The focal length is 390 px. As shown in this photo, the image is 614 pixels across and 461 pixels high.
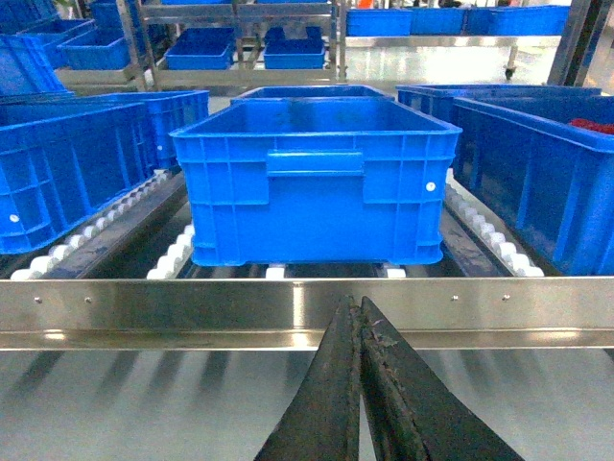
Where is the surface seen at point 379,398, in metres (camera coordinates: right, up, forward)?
(0.012, -0.029, 0.070)

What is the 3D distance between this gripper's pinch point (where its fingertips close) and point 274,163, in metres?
0.324

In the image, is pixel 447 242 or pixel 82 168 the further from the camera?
pixel 82 168

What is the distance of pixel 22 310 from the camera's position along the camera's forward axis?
434mm

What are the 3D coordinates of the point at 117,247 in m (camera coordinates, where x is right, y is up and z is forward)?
(-0.269, -0.012, 0.527)

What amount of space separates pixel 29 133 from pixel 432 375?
0.598 m

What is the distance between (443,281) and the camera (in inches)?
16.22

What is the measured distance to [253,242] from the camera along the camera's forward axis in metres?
0.446

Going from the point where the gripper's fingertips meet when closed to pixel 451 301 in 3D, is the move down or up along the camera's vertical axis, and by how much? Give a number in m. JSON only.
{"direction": "down", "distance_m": 0.046}

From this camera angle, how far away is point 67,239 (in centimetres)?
59.0

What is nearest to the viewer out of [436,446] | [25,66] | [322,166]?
[436,446]

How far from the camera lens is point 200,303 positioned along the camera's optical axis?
1.391 ft

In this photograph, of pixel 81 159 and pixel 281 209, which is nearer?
pixel 281 209

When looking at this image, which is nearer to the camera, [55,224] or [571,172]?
[571,172]

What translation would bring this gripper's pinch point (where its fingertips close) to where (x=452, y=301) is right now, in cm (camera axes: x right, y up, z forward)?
(14.3, -4.6, 31.9)

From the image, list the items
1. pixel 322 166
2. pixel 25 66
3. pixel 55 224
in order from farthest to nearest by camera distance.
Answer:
pixel 25 66
pixel 55 224
pixel 322 166

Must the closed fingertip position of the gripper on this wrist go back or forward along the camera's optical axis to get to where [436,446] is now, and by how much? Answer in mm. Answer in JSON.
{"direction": "back", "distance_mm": 43}

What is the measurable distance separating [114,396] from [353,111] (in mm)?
757

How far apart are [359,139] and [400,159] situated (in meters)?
0.049

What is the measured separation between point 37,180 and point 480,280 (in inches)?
22.15

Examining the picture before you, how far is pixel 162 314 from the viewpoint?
0.430 m

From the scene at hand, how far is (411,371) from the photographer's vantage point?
2.81 inches

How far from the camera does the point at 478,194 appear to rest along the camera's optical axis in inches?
28.82

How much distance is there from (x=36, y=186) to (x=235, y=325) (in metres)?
0.331

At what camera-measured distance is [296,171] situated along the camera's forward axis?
40.7 centimetres

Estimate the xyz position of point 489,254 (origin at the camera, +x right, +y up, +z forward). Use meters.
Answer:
(0.243, -0.021, 0.529)

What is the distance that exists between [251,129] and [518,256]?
0.571m
